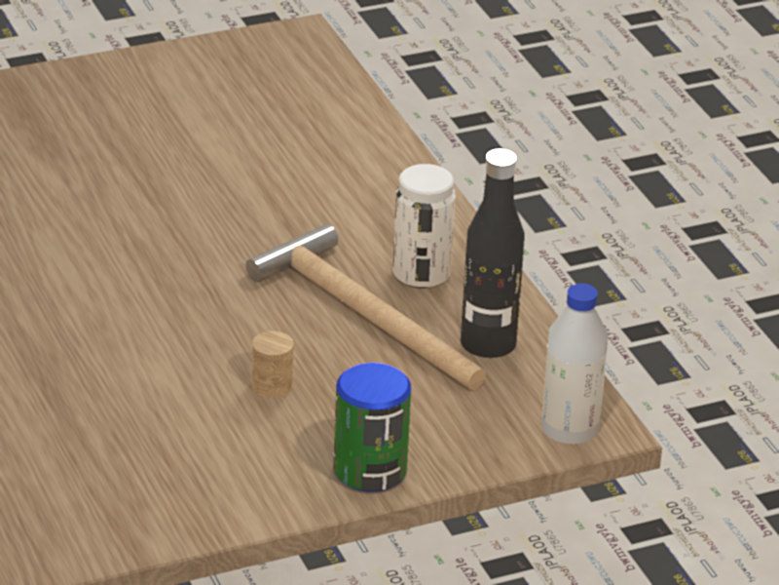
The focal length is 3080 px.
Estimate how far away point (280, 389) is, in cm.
316.2
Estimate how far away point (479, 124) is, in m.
5.09
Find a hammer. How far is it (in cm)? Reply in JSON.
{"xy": [361, 300], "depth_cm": 327.5}
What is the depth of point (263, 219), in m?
3.44
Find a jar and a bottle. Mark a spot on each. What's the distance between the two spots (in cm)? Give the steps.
Jar: pixel (424, 226), depth ~ 328.4 cm
Bottle: pixel (494, 264), depth ~ 316.9 cm
Difference in the image plane ~ 8.2 cm
Depth difference = 328.4 - 316.9 = 11.5 cm
Distance = sqrt(difference in the image plane**2 + depth difference**2) = sqrt(8.2**2 + 11.5**2) = 14.1 cm
